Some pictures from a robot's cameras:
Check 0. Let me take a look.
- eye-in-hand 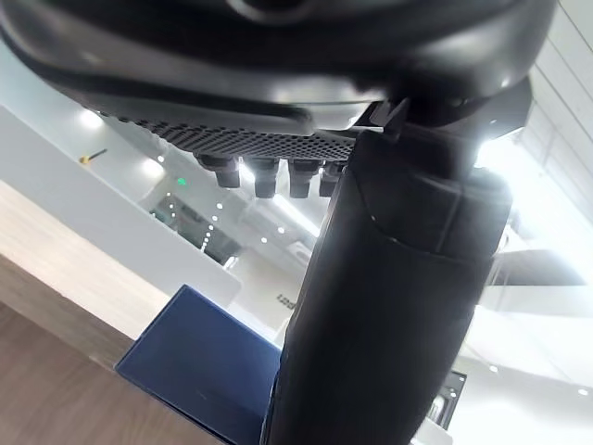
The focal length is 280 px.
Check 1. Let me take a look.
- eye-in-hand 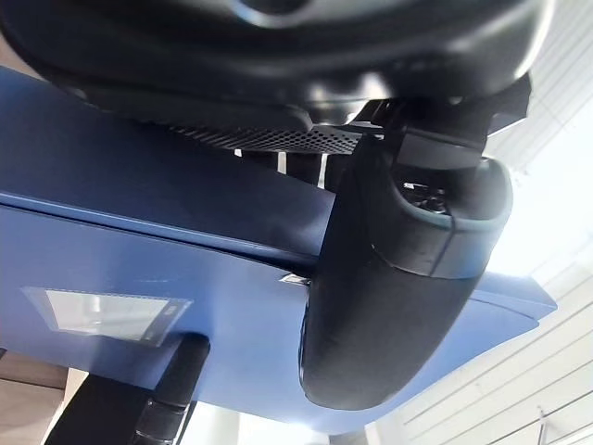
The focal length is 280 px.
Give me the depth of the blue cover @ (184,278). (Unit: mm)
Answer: 98
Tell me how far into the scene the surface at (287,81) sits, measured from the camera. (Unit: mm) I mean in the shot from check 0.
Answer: 44
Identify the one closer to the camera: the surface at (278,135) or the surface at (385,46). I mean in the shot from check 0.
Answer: surface at (385,46)
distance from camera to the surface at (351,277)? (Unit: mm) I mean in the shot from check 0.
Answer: 48
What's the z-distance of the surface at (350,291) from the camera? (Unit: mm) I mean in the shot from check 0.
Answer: 49
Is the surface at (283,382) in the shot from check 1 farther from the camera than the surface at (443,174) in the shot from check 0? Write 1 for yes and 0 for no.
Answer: 1
